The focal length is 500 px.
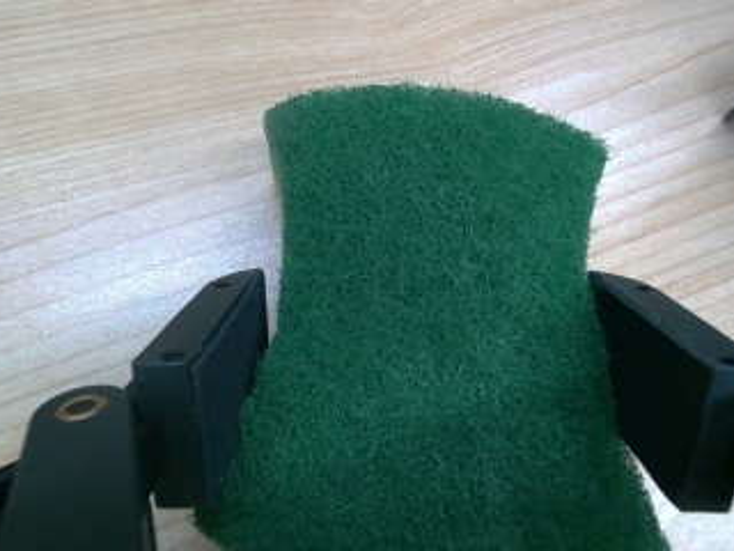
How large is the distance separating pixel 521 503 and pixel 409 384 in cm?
2.2

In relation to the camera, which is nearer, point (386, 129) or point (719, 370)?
point (719, 370)

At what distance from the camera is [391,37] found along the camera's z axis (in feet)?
0.50

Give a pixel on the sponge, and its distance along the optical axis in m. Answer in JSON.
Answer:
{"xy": [434, 345], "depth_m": 0.075}

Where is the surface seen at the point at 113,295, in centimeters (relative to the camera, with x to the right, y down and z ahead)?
(-6.0, 0.5, 11.9)

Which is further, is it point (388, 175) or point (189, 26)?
point (189, 26)

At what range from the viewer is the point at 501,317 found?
7.7 centimetres

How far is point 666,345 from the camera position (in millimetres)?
72

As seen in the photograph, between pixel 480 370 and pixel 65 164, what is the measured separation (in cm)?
11.7

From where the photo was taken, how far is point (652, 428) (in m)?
0.07

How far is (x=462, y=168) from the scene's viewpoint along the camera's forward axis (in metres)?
0.09

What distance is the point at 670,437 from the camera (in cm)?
7.1

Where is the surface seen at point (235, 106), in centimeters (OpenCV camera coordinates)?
(-3.7, -4.7, 13.9)

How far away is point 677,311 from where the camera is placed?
7.8 centimetres

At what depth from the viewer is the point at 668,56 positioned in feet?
0.54

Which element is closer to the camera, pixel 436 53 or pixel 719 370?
pixel 719 370

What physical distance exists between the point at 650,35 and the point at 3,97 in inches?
7.79

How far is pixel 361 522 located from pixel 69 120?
12.6 cm
